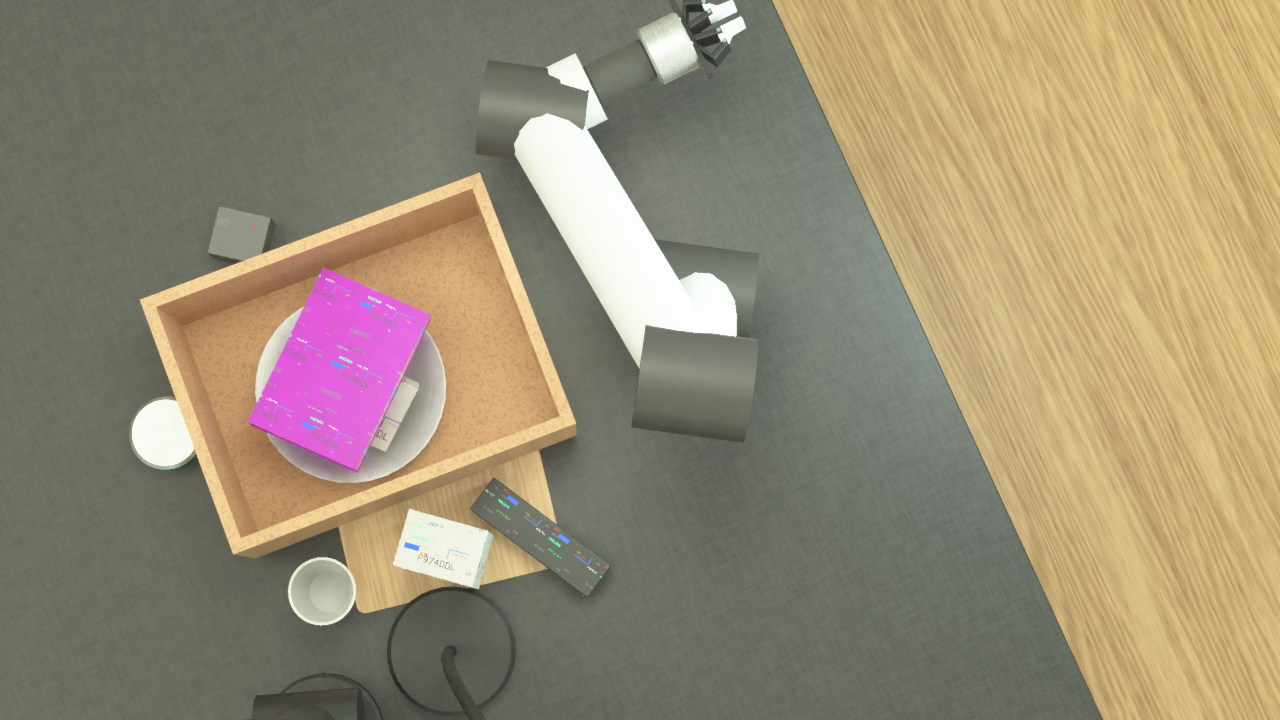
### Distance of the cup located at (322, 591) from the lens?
2.63 m.

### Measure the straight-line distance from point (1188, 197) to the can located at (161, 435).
1.80 m.

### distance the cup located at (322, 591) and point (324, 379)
0.26 m.

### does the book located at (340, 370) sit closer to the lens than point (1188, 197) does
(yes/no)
Yes.

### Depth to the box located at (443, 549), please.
2.49 m.

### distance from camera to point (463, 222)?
2.69 m.

